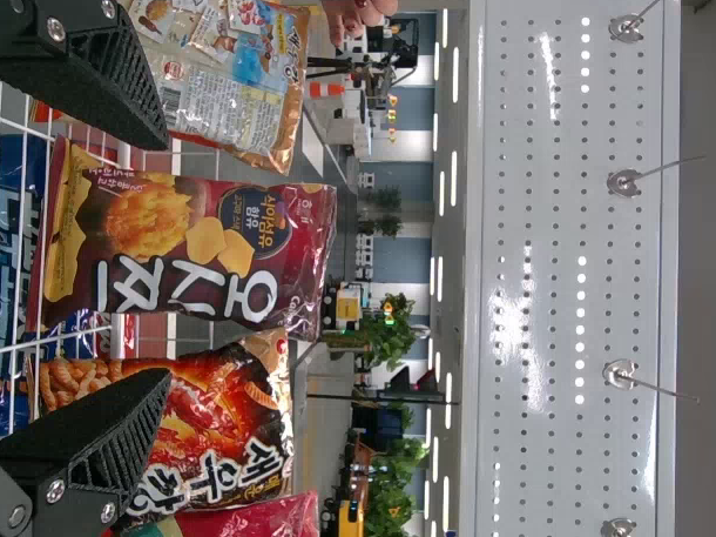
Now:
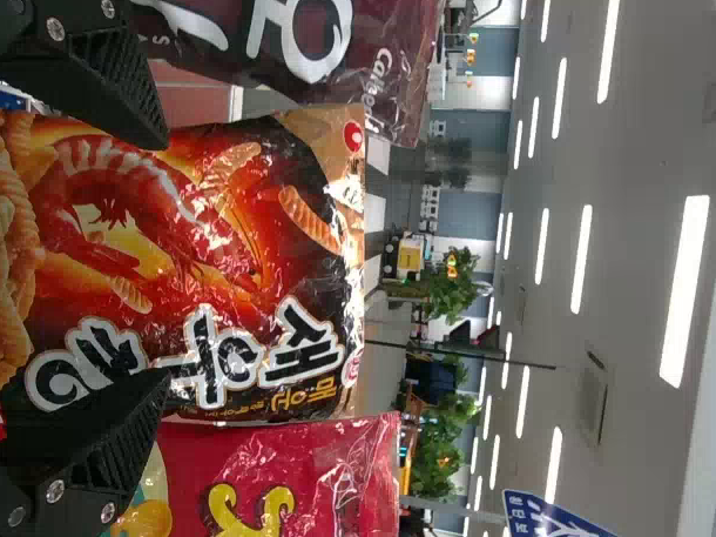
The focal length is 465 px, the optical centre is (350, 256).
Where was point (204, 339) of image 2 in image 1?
[210, 466]
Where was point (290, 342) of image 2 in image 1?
[253, 460]
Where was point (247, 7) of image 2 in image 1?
[224, 296]
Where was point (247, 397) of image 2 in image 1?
[232, 493]
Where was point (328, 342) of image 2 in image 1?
[273, 456]
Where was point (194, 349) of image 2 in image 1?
[205, 472]
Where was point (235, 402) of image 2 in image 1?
[226, 497]
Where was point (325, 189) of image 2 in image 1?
[268, 379]
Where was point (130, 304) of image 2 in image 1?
[174, 455]
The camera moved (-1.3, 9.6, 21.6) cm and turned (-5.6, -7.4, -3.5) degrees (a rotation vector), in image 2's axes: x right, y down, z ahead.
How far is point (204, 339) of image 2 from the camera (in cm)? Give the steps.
Match in image 1: (210, 466)
Lens distortion: small
With the camera's turn undone = (210, 466) rotated by (5.6, 7.4, 3.5) degrees = (267, 402)
Shift in x = 267 - 204 = 63 px
Pixels from centre = 267 - 350 = -83 px
Depth = (focal length · move right - pixels from centre · move ahead) / shift = (465 · (-1.3) - (-83) · 21.6) / 63 = (-604.5 - (-1792.8)) / 63 = 1188.3 / 63 = 18.9 cm
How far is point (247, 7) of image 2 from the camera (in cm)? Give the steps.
Match in image 1: (224, 296)
Lens distortion: small
With the camera's turn undone = (224, 296) rotated by (5.6, 7.4, 3.5) degrees = (286, 244)
Shift in y = 244 - 7 = 237 px
Pixels from centre = 244 - 256 = -12 px
Depth = (focal length · move down - pixels from centre · move ahead) / shift = (465 · 9.6 - (-12) · 21.6) / 237 = (4464 - (-259.2)) / 237 = 4723.2 / 237 = 19.9 cm
